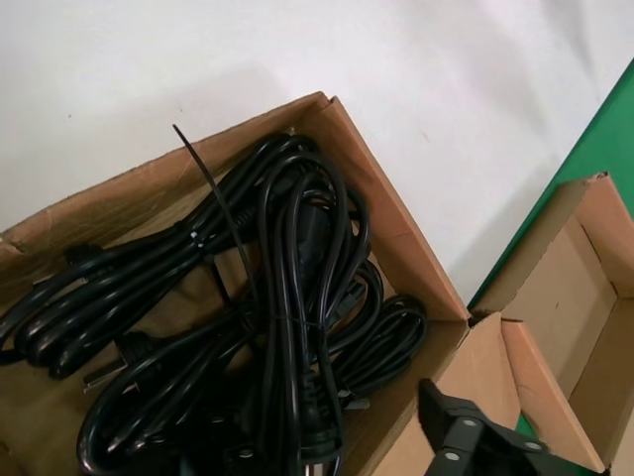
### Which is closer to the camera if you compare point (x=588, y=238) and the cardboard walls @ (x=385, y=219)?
That's the cardboard walls @ (x=385, y=219).

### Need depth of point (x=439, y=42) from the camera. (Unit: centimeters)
Roughly 37.8 cm.

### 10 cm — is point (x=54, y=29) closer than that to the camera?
no

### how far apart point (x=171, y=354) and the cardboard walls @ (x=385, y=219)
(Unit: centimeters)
Roughly 15.5 cm in a straight line.

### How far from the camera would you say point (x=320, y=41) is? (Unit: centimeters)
Roughly 30.5 cm.

